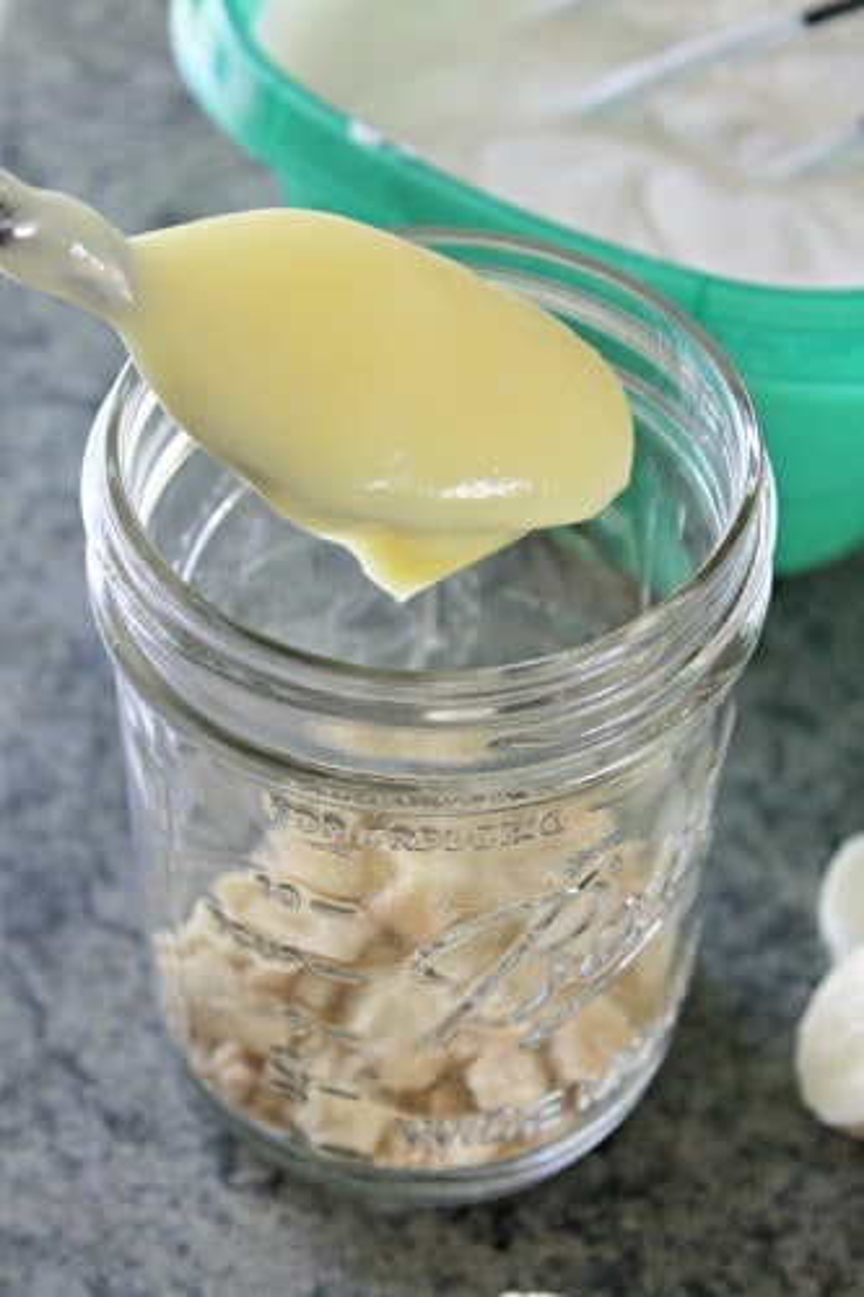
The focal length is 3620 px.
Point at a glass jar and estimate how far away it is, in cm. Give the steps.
Position in the image: (434, 776)
Edges: (333, 1181), (559, 255)
Apparent span = √((559 - 333)² + (1181 - 255)²) = 953 px
Real span ≈ 12.9 cm
Distance from the camera = focal length · real span / apparent span = 3620 · 12.9 / 953 = 49.0 cm
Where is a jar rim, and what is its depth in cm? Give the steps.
Position in the image: (463, 680)
Edges: (141, 587), (769, 525)
Apparent span = √((769 - 141)² + (587 - 525)²) = 631 px
Real span ≈ 7.8 cm
Distance from the camera = focal length · real span / apparent span = 3620 · 7.8 / 631 = 44.7 cm
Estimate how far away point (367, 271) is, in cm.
44.4
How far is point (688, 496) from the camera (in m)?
0.51
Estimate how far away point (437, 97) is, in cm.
61.9
